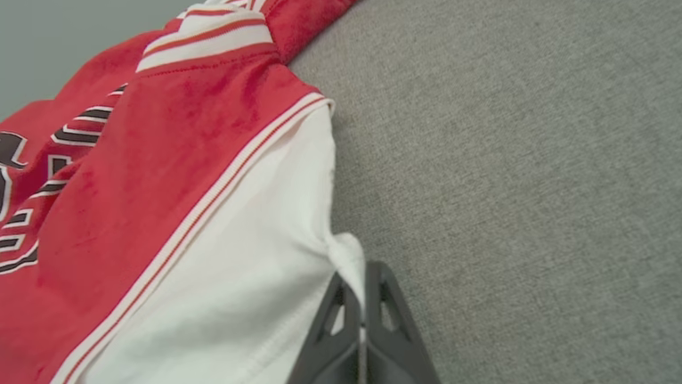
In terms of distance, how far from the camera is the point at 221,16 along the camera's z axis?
0.719 ft

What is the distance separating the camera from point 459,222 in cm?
14.4

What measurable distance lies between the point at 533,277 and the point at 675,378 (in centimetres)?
4.2

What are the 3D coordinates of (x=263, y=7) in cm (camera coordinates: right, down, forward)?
(-4.0, -9.3, 23.4)

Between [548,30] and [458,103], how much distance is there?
1.80 inches

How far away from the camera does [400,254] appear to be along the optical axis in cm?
14.7

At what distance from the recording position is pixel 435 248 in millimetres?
143

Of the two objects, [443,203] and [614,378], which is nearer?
[614,378]

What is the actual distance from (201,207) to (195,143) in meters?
0.034

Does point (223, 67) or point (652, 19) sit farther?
point (223, 67)

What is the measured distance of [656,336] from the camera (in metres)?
0.107

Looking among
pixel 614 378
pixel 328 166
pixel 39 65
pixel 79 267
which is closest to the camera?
pixel 614 378

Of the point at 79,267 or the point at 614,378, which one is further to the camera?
the point at 79,267

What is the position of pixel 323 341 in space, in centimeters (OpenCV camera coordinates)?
(-0.3, 2.7, 7.7)

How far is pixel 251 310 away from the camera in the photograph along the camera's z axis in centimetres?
12.3

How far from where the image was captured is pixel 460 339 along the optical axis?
4.95 inches

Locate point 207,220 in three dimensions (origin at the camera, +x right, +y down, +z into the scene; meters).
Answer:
(-0.051, 0.011, 0.167)

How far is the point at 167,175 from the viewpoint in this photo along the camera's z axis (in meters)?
0.190

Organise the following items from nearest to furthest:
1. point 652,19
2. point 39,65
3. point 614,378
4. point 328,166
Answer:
point 614,378 < point 328,166 < point 652,19 < point 39,65

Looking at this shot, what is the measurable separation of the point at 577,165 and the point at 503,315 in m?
0.054

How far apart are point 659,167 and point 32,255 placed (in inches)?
10.25

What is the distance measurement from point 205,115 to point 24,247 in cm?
11.8

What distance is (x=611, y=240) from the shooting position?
122mm
